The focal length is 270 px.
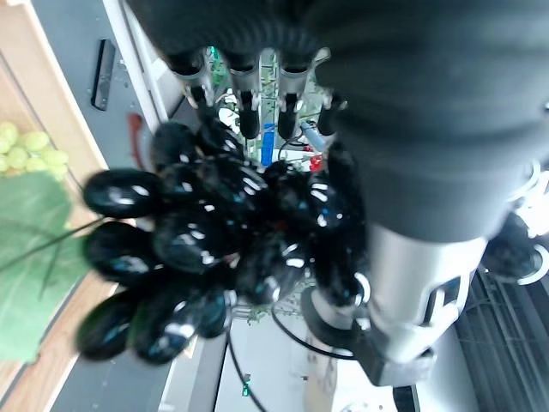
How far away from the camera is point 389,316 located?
9.9cm

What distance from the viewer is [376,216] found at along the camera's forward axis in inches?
2.88

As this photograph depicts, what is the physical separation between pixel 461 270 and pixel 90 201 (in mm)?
128

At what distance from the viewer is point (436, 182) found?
5.6 cm

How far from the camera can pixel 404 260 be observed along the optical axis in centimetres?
7.7

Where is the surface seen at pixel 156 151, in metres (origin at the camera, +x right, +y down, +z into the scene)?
(-0.062, -0.035, 0.133)

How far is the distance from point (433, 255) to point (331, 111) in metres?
0.10

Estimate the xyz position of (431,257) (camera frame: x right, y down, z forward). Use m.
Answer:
(0.040, 0.010, 0.072)

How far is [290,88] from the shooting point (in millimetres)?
138

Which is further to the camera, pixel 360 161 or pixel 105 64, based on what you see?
pixel 105 64

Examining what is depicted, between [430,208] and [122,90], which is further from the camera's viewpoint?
[122,90]

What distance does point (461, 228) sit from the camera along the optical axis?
64 millimetres

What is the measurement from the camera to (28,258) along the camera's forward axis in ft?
0.60

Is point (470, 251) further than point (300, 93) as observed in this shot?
No

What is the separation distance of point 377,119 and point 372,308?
0.08 m

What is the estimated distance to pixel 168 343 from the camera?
0.09m

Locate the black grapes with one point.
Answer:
(214, 249)
